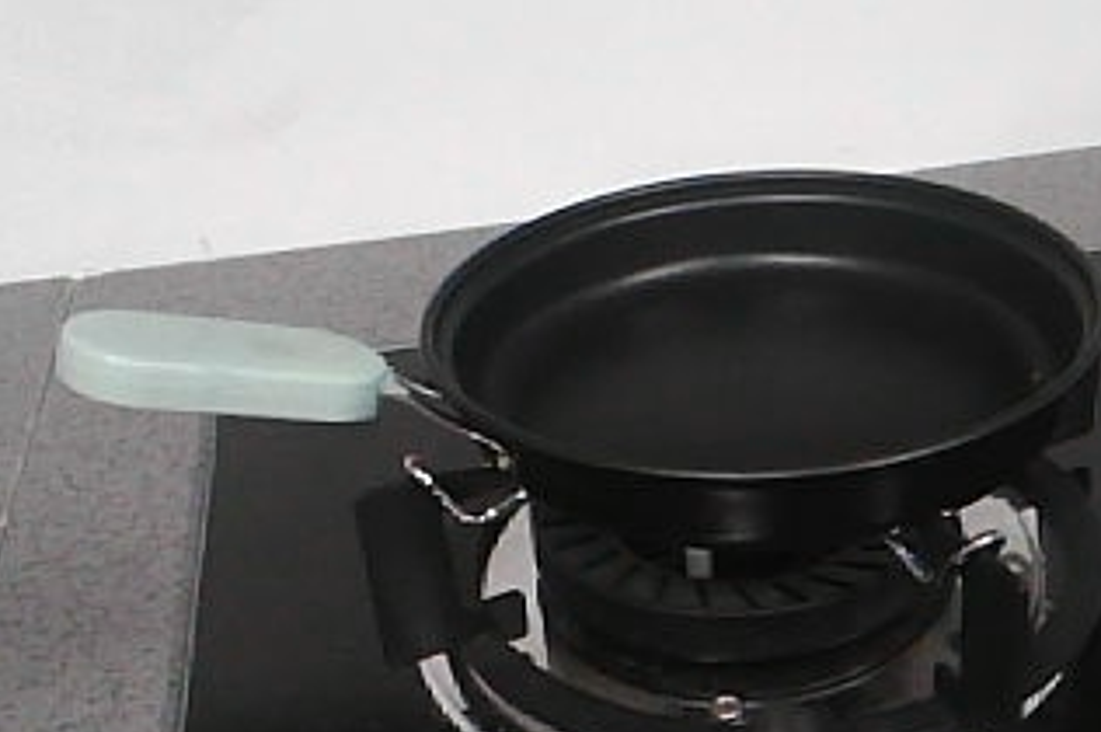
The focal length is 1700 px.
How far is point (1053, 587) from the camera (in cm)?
44.3
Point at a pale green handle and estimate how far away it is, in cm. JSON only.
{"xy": [217, 367], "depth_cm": 33.8}
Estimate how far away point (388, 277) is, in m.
0.643
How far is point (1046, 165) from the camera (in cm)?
69.9
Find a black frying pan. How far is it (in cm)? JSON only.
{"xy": [764, 364], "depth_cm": 44.7}
